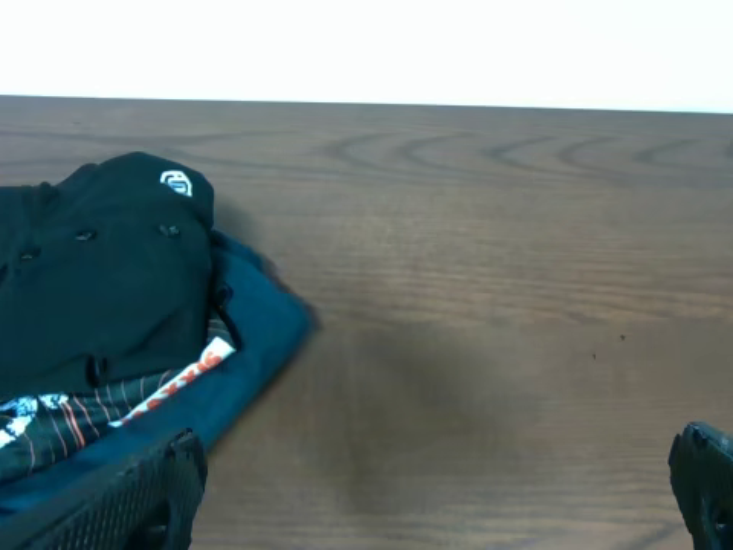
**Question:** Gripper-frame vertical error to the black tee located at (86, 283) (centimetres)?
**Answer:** 6.4 cm down

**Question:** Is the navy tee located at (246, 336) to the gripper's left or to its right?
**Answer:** left

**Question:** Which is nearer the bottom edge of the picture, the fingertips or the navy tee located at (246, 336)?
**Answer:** the fingertips

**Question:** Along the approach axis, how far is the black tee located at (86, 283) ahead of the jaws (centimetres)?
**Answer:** roughly 19.5 cm

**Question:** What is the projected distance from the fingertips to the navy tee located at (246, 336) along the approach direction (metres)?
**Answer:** roughly 0.230 m

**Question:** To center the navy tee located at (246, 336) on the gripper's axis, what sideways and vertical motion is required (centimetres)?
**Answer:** 13.9 cm left, 12.4 cm down

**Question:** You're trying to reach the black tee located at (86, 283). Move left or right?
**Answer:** left

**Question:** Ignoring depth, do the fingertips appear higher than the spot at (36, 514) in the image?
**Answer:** yes

